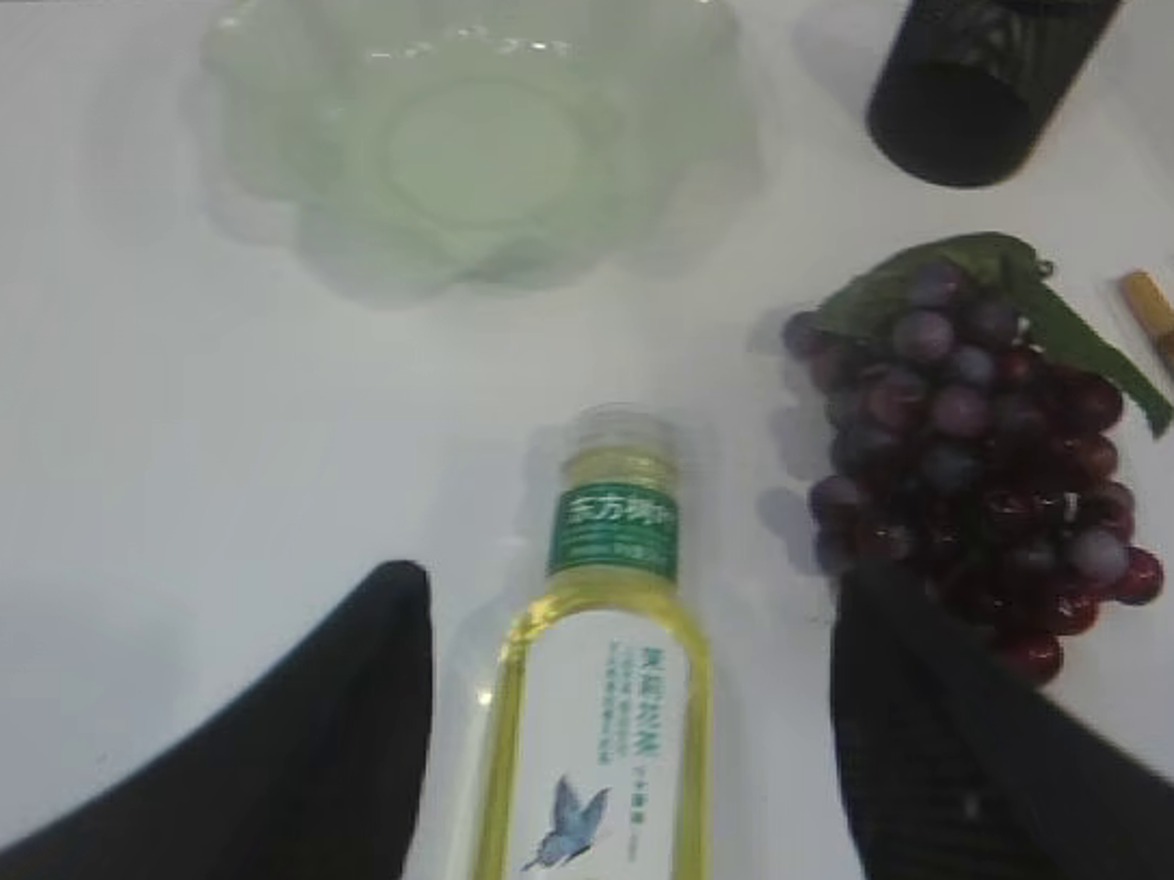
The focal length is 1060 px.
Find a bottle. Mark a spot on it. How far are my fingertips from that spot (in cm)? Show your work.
Where the fingertips would meet: at (634, 631), depth: about 12.0 cm
Bottle: at (593, 818), depth: about 25.9 cm
Forward = object depth - fingertip depth = 25.9 - 12.0 = 13.9 cm
Right of the fingertips: about -0.7 cm
Down from the fingertips: about 8.1 cm
Straight-line distance = sqrt(forward^2 + right^2 + down^2) = sqrt(13.9^2 + (-0.7)^2 + 8.1^2) = 16.1 cm
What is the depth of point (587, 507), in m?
0.321
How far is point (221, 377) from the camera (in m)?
0.388
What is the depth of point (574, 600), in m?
0.296
